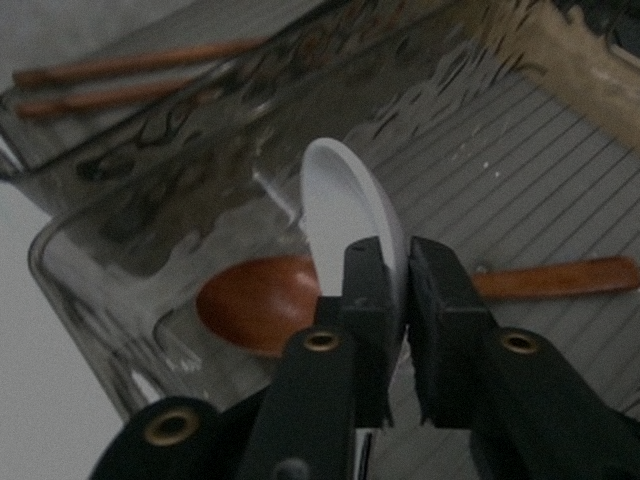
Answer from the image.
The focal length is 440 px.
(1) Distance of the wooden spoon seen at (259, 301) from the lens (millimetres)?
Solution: Approximately 171 mm.
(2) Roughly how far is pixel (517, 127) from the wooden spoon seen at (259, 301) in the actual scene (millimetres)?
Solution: Approximately 165 mm.
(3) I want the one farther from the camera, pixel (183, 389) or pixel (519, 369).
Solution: Pixel (183, 389).
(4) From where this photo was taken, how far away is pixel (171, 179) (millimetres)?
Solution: Approximately 138 mm.
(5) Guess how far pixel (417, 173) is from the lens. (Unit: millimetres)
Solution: Approximately 217 mm.
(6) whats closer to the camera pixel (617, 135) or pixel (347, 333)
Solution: Pixel (347, 333).
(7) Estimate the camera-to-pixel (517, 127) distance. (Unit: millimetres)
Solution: Approximately 228 mm.
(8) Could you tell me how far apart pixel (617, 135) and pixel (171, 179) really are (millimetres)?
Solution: Approximately 225 mm.
